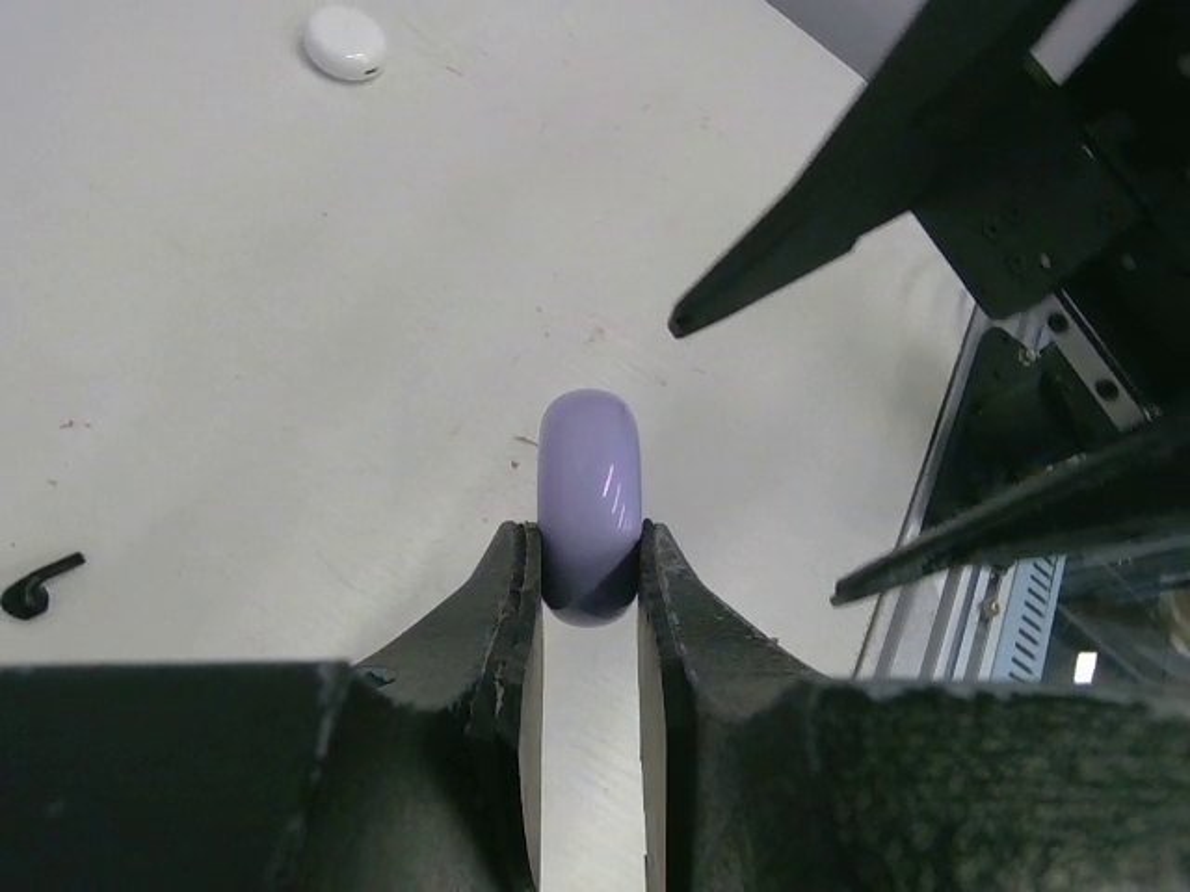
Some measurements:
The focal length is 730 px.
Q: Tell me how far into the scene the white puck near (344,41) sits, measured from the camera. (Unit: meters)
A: roughly 0.440 metres
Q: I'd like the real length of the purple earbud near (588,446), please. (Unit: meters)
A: roughly 0.046 metres
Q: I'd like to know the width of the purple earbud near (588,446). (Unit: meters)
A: roughly 0.019 metres
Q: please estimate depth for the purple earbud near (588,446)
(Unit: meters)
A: roughly 0.138 metres
